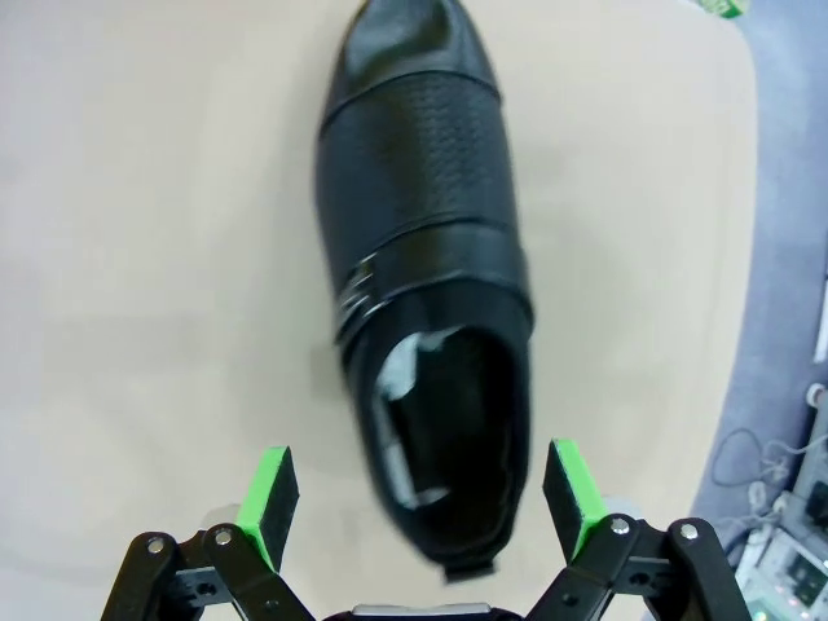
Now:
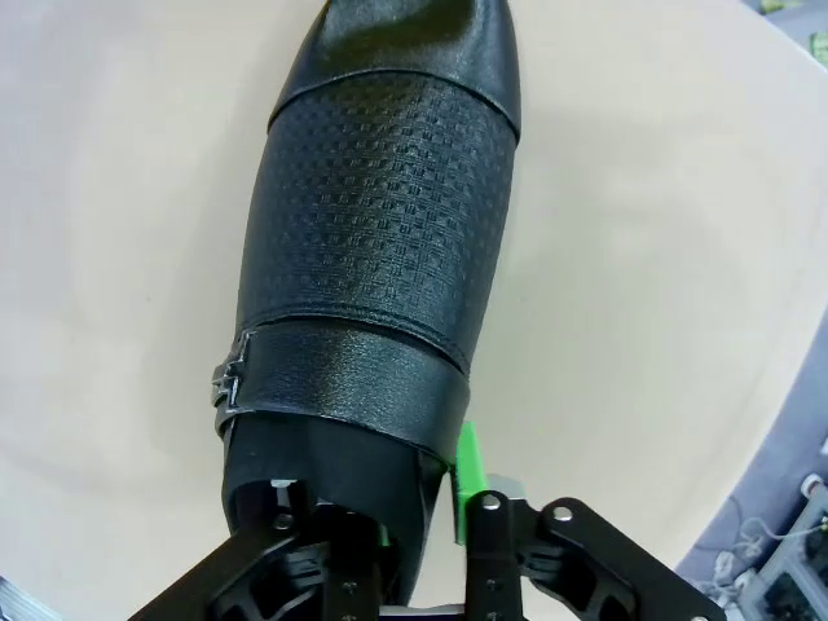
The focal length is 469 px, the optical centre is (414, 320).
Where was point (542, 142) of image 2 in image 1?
[512, 117]
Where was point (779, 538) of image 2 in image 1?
[801, 452]
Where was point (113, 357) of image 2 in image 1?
[198, 375]
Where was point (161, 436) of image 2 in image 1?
[254, 437]
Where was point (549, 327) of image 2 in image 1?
[553, 249]
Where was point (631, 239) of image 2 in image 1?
[592, 170]
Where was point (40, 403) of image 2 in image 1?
[121, 448]
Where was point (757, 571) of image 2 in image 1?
[791, 490]
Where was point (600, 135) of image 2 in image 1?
[549, 102]
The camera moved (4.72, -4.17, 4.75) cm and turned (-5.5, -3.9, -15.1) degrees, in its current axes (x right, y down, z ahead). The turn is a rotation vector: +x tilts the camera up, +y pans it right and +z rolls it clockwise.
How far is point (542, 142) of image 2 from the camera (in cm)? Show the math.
In image 1: (512, 117)
Lens distortion: too large to triangulate
Depth by eye ≈ 16.9 cm
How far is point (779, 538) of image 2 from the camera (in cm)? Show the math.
In image 1: (801, 452)
Lens distortion: too large to triangulate
Depth by eye ≈ 133.7 cm
